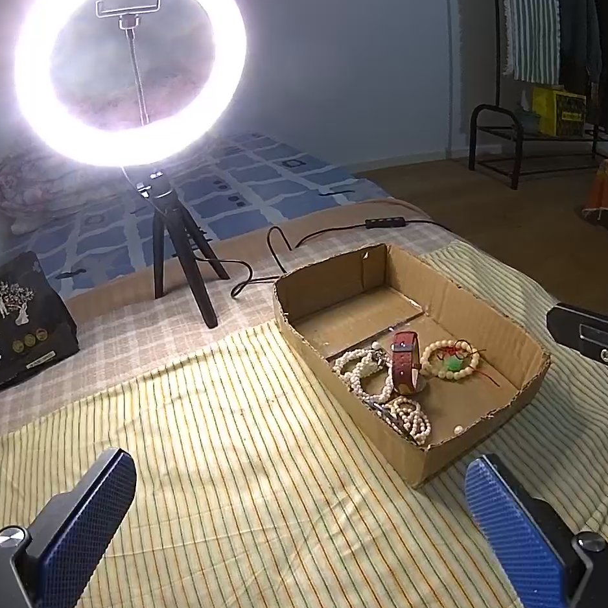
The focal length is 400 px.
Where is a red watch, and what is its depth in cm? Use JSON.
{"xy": [404, 345], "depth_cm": 34.4}
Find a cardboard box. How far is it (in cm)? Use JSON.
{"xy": [347, 301], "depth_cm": 49.1}
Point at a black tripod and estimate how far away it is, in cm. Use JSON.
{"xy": [174, 216], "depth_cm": 46.0}
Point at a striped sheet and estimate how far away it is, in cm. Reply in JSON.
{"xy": [271, 567], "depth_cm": 26.6}
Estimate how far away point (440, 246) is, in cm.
58.7
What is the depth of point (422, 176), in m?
1.825
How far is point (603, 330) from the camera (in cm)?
12.3
